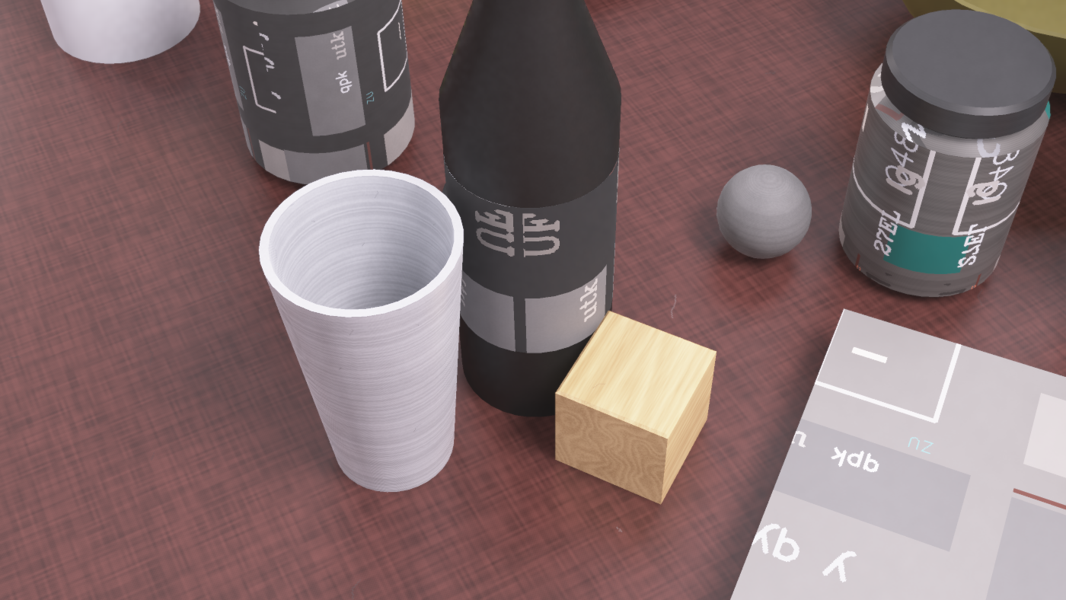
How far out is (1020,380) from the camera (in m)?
0.501

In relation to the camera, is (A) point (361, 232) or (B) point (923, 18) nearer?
(A) point (361, 232)

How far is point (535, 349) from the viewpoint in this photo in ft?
1.604

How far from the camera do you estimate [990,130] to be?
48.5cm

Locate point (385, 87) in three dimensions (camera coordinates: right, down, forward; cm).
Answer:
(-6.4, -9.2, 57.8)

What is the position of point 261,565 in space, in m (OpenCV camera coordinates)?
(-0.098, 0.096, 0.479)

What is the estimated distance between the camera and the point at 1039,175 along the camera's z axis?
60.6 cm

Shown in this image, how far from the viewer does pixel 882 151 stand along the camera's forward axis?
514 mm

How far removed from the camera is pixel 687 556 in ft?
1.569

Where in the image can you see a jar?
(945, 151)

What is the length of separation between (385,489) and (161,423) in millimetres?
97

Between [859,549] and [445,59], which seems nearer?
[859,549]

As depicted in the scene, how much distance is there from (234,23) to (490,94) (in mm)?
180

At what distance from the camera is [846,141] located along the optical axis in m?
0.623

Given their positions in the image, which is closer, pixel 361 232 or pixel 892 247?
pixel 361 232

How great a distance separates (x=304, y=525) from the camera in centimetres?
49.0

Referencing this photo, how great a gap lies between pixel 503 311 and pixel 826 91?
253 mm

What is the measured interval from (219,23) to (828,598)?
337mm

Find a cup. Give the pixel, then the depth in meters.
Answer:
[378, 352], 0.424 meters
